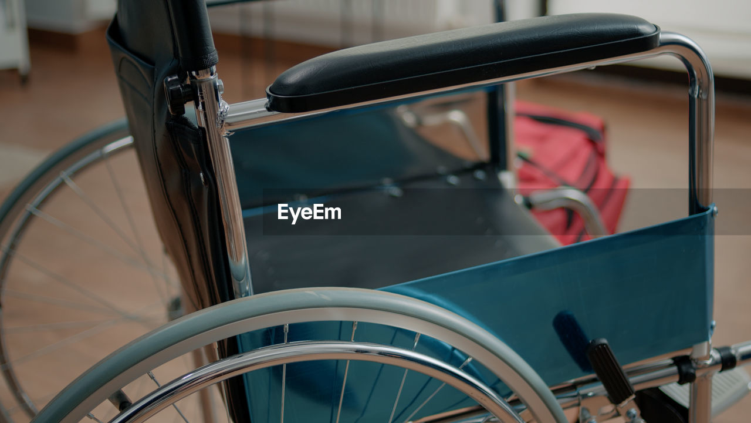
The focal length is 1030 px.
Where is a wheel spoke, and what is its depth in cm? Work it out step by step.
Pixel: (88, 238)
Edges: (26, 207), (164, 276)
Size in the image = sqrt((164 - 26)^2 + (276 - 207)^2) = 154 px
Real size: about 17.9 cm
Depth = focal length * real size / size in the image = 1030 * 17.9 / 154 = 119.7 cm
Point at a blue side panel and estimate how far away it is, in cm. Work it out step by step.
Pixel: (520, 314)
Edges: (250, 400), (712, 265)
Size in the image = sqrt((712 - 250)^2 + (400 - 265)^2) = 481 px
Real size: about 38.5 cm
Depth = focal length * real size / size in the image = 1030 * 38.5 / 481 = 82.4 cm
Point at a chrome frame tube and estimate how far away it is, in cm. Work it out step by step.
Pixel: (224, 174)
Edges: (203, 71), (246, 294)
Size in the image = sqrt((246 - 203)^2 + (294 - 71)^2) = 227 px
Real size: about 16.0 cm
Depth = focal length * real size / size in the image = 1030 * 16.0 / 227 = 72.6 cm
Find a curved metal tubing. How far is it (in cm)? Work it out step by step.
Pixel: (668, 47)
Edges: (229, 107), (713, 107)
Size in the image = 713 - 229 = 484 px
Real size: about 38.9 cm
Depth = focal length * real size / size in the image = 1030 * 38.9 / 484 = 82.8 cm
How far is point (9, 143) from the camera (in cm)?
217.6
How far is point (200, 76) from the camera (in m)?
0.708
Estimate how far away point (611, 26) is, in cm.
76.2
